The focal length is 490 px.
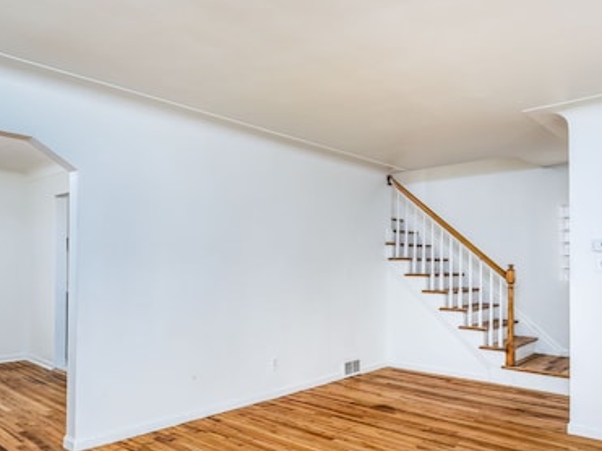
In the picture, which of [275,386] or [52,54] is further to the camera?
[275,386]

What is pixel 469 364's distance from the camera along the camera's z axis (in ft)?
18.4

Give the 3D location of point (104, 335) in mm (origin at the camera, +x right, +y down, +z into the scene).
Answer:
(-1446, 811, 3556)

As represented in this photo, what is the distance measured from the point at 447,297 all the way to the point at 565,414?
1.90m

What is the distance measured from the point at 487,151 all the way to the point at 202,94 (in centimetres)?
330

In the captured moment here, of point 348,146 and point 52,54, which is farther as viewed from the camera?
point 348,146

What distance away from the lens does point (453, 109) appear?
3977 millimetres

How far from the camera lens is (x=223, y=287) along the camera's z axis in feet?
14.5

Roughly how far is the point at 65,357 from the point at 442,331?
4.56 metres

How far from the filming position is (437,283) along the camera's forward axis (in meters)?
6.13

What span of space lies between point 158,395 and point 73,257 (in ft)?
4.21

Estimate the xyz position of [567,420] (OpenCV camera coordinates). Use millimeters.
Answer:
(2244, 1655, 4088)

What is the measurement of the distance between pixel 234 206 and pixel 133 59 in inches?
71.4

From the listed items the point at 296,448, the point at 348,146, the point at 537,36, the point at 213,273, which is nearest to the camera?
the point at 537,36

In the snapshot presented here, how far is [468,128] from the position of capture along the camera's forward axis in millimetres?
4564

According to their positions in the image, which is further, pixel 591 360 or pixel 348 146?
pixel 348 146

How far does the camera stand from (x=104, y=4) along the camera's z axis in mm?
2363

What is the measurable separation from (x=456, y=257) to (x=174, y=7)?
5157mm

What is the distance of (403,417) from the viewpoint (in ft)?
13.8

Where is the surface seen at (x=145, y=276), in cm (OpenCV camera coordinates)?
(-123, 41, 385)

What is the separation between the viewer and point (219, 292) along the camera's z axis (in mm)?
4382

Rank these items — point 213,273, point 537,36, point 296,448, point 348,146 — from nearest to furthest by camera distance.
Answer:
point 537,36
point 296,448
point 213,273
point 348,146

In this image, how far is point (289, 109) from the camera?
396 centimetres
